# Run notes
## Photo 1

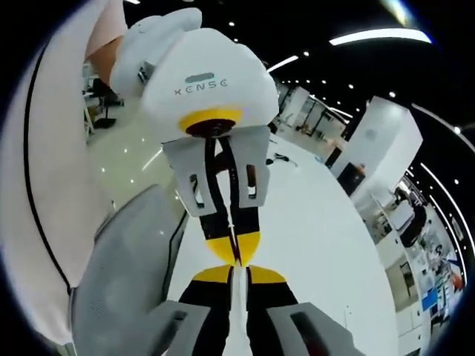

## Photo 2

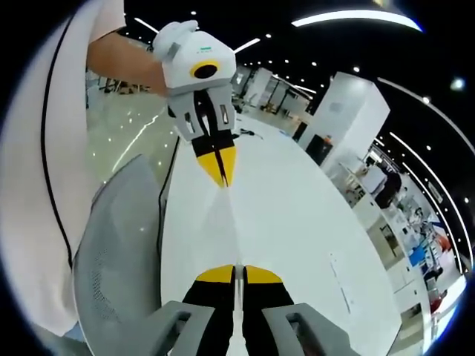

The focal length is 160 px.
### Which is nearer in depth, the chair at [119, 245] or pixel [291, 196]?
The chair at [119, 245] is closest.

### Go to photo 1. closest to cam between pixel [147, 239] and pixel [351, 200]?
Going with pixel [147, 239].

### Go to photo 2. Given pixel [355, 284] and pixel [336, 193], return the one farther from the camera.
Pixel [336, 193], by depth.

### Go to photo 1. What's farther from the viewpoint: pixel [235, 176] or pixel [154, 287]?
Pixel [154, 287], I'd say.

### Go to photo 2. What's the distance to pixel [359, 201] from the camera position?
Roughly 72.0 inches.

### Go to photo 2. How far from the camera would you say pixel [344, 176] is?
I'd estimate 98.3 inches.

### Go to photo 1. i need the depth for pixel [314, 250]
It's about 20.5 inches away.

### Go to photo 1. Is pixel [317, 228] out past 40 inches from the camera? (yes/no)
no

